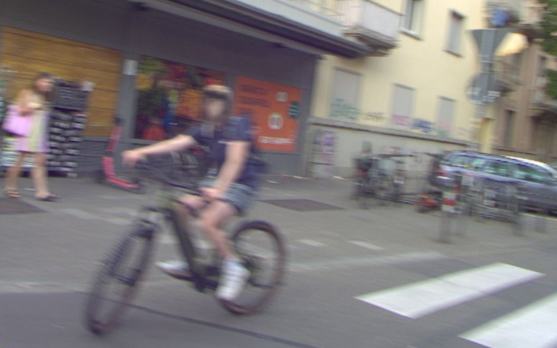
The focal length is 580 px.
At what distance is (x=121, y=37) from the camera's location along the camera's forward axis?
37.5 feet

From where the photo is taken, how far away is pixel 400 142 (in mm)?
22037

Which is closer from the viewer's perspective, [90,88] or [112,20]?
[90,88]

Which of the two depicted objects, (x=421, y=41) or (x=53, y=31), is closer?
(x=53, y=31)

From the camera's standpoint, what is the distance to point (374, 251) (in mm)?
8120

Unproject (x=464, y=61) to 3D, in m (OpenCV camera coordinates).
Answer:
(7.91, -4.68, 25.73)

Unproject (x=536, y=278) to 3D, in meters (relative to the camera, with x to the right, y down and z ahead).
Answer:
(3.33, 1.28, 8.17)

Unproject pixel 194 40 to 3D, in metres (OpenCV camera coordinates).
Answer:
(-1.94, -2.95, 13.08)

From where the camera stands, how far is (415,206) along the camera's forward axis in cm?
1395

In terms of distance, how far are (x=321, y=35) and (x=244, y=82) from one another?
2.28 meters

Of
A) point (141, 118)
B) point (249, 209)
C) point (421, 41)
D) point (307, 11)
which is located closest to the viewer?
point (249, 209)

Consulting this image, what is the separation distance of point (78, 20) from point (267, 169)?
302 inches

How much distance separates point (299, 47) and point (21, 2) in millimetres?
8008

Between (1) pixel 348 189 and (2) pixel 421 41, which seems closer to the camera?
(1) pixel 348 189

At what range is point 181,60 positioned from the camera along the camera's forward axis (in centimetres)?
1282

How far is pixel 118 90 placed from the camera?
11585mm

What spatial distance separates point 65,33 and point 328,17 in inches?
302

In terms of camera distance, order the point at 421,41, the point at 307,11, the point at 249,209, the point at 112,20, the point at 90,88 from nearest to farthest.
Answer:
the point at 249,209
the point at 90,88
the point at 112,20
the point at 307,11
the point at 421,41

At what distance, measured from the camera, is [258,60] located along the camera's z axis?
585 inches

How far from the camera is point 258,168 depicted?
4.34 meters

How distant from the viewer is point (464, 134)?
1051 inches

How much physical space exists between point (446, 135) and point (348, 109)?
7.90 m

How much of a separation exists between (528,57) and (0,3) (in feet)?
96.3
